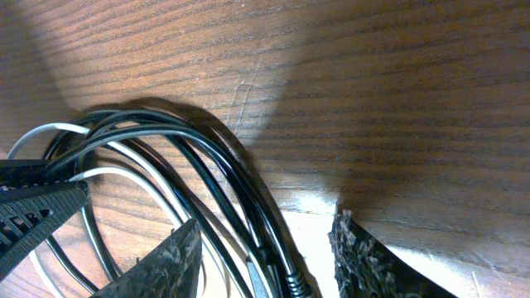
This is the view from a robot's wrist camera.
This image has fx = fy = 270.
1. Compute the x-y correction (end-effector frame, no approach) needed to point the gripper at the wooden board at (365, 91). [centimeters]
Needs 3.0 cm right and 5.3 cm up to point at the wooden board.
2. How far does the hand need to go straight ahead to be even with the wooden board in centimeters?
About 0.7 cm.
